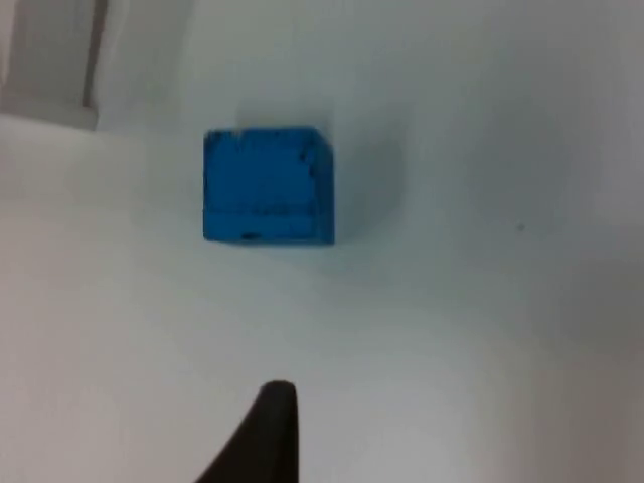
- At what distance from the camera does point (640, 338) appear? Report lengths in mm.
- approximately 279 millimeters
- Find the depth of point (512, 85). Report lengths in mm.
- approximately 298 millimeters
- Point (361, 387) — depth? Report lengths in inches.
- approximately 12 inches
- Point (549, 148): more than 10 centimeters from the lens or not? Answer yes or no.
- yes
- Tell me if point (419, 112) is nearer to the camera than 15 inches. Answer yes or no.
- yes
